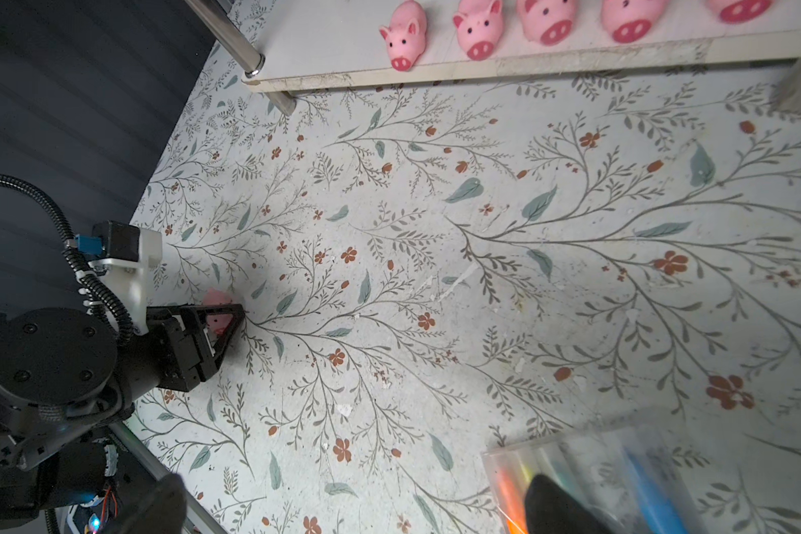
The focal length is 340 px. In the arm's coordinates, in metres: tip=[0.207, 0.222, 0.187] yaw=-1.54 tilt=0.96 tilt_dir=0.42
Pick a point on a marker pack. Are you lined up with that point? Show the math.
Marker pack: at (625, 501)
Spot straight below the gripper: (471, 465)
Error right in the image: about 0.082 m
Error up in the image: about -0.015 m
Image right, in the arm's axes = (cos(yaw), sin(yaw)) = (cos(-1.54), sin(-1.54)) = (0.031, -1.000)
Image up, in the arm's axes = (-sin(yaw), cos(yaw)) = (1.000, 0.031)
Move = error right * image right + error up * image up = 0.082 * (0.031, -1.000) + (-0.015) * (1.000, 0.031) = (-0.012, -0.082) m
Target = tip + move = (0.207, 0.222) + (-0.012, -0.082) = (0.195, 0.140) m
Length of the move = sqrt((-0.012)^2 + (-0.082)^2) = 0.083 m
Lined up (within 0.02 m)? 0.083 >= 0.02, so no
